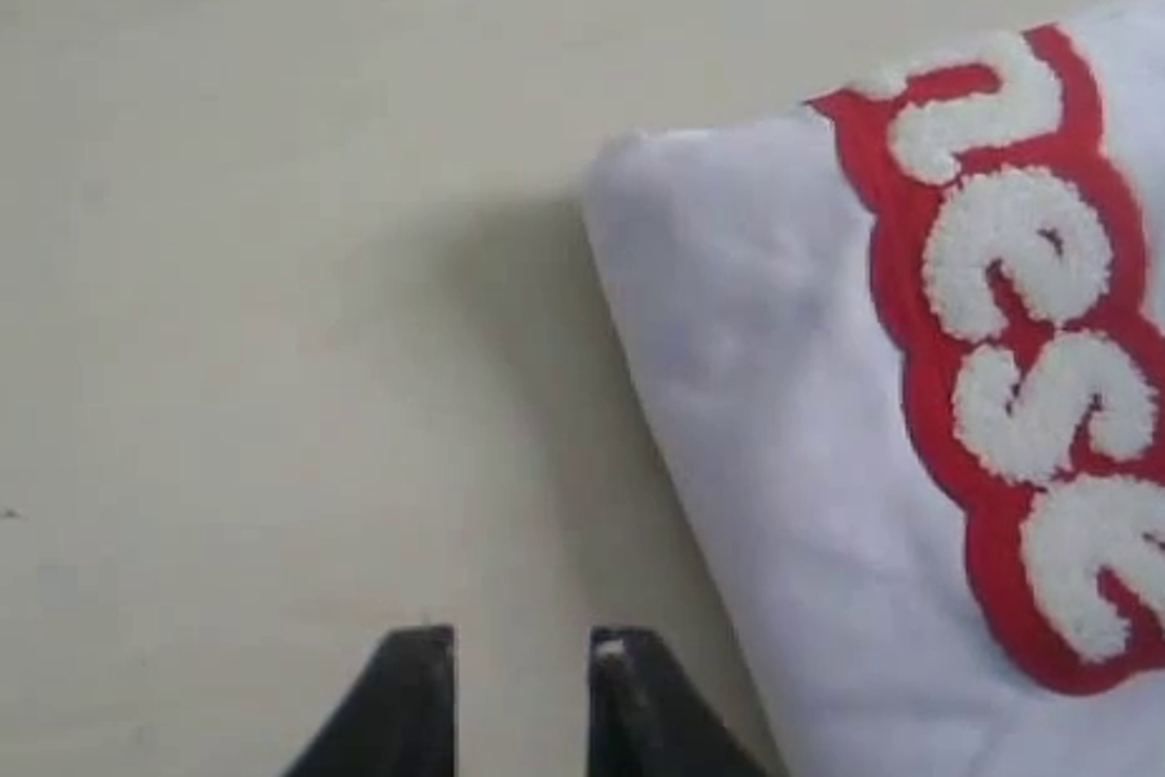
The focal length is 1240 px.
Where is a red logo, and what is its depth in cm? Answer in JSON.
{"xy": [1118, 563], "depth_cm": 27.3}
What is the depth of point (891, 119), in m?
0.288
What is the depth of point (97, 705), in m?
0.284
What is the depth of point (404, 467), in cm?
30.3
